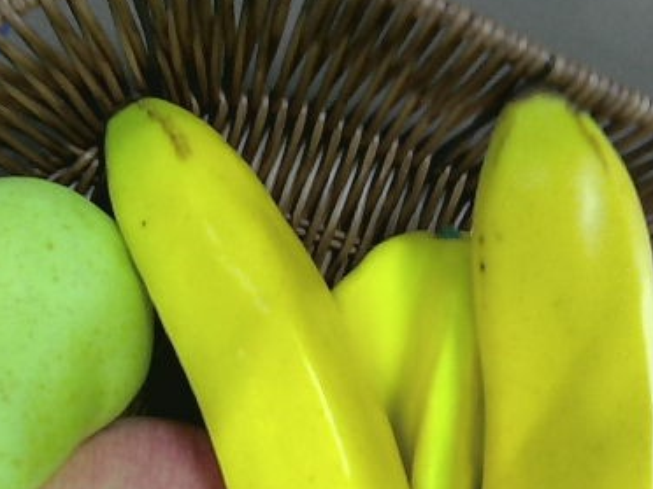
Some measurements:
Which of the two, pixel (638, 58) or pixel (434, 284), is further from the camera? Format: JSON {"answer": "pixel (638, 58)"}
Is pixel (253, 358) nearer than 10 centimeters to the camera or not? Format: JSON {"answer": false}
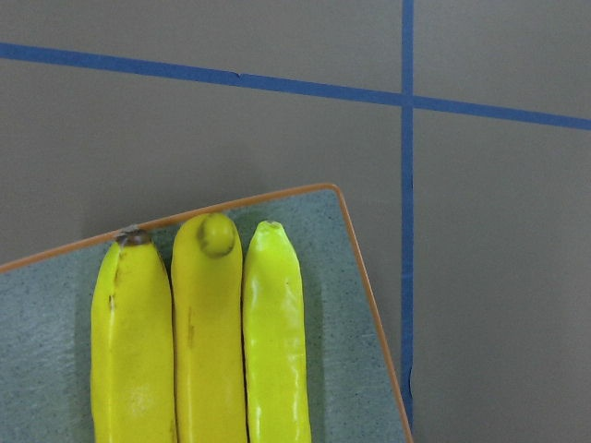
Which of the two, pixel (426, 355) or pixel (120, 401), is further from the camera? Format: JSON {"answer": "pixel (426, 355)"}
Is pixel (150, 217) nearer than 50 centimeters to the camera or not? Format: JSON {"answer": true}
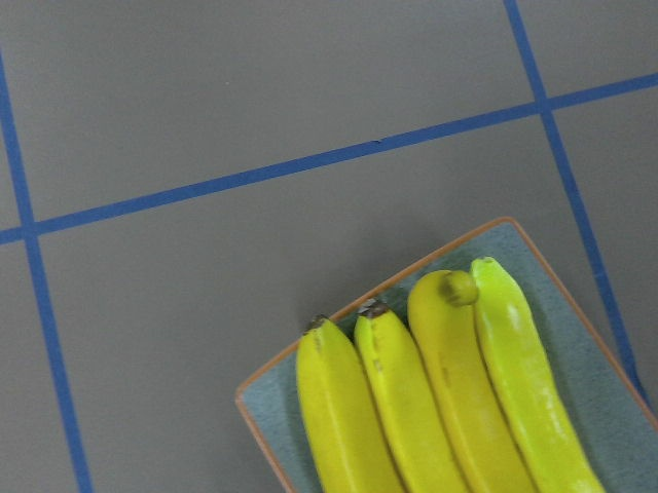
Which of the two, pixel (424, 95) or pixel (551, 361), is further from the camera? Format: JSON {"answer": "pixel (424, 95)"}
Is pixel (157, 249) nearer than 15 centimeters to the camera or not? Format: JSON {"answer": false}
